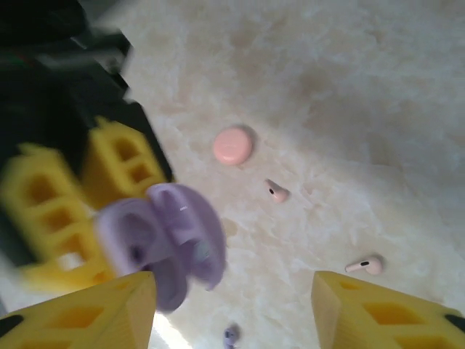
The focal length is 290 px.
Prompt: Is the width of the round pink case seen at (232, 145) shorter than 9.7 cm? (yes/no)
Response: Yes.

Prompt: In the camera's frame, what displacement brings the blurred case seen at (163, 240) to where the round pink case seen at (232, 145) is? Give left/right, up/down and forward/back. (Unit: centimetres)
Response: Right by 2.7 cm, up by 6.3 cm and forward by 23.3 cm.

